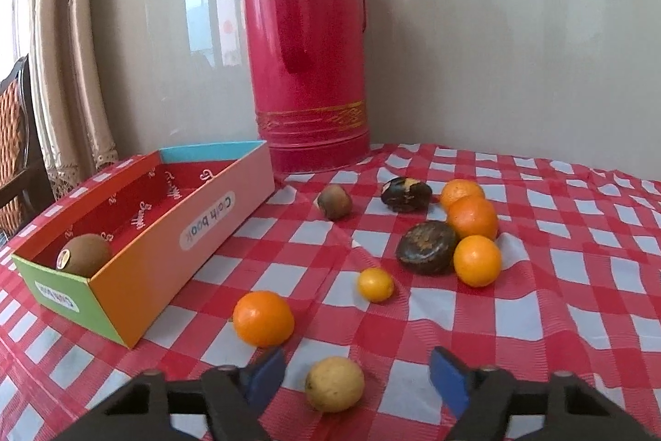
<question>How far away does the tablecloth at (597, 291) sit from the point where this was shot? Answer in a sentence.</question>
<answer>That's 202 mm.</answer>
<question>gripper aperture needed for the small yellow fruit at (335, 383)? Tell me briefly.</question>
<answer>28 mm</answer>
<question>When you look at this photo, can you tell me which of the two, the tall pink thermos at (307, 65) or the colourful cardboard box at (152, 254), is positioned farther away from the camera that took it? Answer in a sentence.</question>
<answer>The tall pink thermos is farther.</answer>
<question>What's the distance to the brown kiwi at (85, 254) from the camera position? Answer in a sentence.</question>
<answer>It's 211 mm away.</answer>
